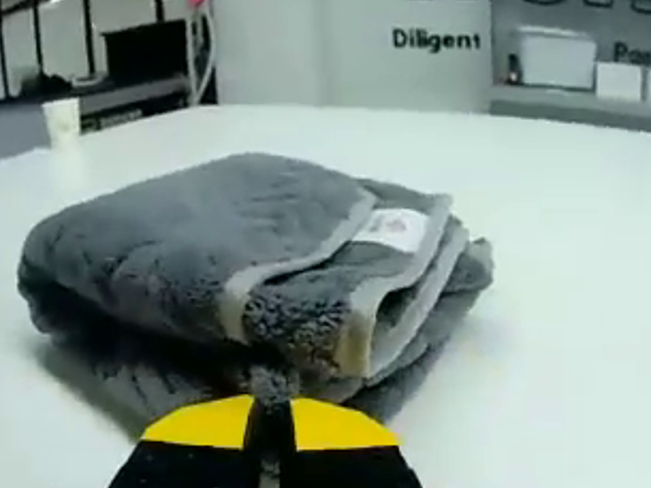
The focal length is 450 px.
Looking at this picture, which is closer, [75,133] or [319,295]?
[319,295]

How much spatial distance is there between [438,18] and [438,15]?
0.013m

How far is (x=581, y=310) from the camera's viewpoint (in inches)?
9.33

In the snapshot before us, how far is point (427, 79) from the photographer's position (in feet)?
7.861

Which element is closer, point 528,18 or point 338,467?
point 338,467

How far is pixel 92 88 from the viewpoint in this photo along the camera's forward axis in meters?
2.155

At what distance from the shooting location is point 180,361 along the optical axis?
0.149 metres

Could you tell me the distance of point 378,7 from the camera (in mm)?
2316

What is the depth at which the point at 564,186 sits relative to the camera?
0.441 m

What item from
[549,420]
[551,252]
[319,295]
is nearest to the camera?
[319,295]

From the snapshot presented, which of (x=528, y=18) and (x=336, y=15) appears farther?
(x=336, y=15)

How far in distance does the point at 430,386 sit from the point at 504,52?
2392mm

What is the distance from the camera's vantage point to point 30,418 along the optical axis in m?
0.159

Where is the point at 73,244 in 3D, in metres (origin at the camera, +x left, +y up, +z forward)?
(0.104, -0.002, 0.168)

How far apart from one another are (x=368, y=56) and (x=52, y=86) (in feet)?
6.229

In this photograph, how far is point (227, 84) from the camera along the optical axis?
8.541 ft

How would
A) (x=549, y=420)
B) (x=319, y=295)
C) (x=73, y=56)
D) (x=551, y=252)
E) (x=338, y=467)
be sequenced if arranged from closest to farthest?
1. (x=338, y=467)
2. (x=319, y=295)
3. (x=549, y=420)
4. (x=551, y=252)
5. (x=73, y=56)

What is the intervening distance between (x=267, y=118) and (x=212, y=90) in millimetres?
1999

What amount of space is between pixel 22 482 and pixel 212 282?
115 mm

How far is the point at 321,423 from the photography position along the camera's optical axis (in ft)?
0.319

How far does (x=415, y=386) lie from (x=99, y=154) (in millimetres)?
622

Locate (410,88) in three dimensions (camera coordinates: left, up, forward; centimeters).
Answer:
(-51.0, 87.6, 245.1)

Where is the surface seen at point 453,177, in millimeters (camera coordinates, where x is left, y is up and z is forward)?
(-140, 68, 472)
